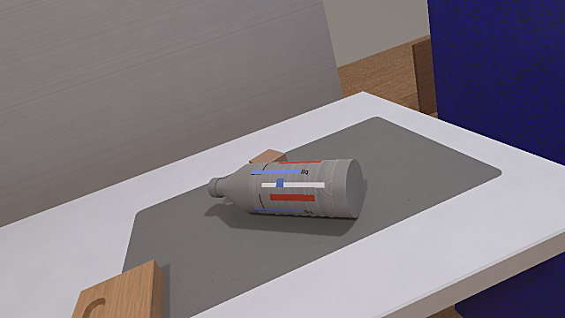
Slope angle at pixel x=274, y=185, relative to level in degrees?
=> 49
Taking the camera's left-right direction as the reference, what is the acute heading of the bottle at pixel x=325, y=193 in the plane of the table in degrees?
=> 25
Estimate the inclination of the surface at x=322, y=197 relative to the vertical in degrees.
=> 17
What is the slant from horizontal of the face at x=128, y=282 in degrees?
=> 0
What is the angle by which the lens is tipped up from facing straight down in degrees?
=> 65
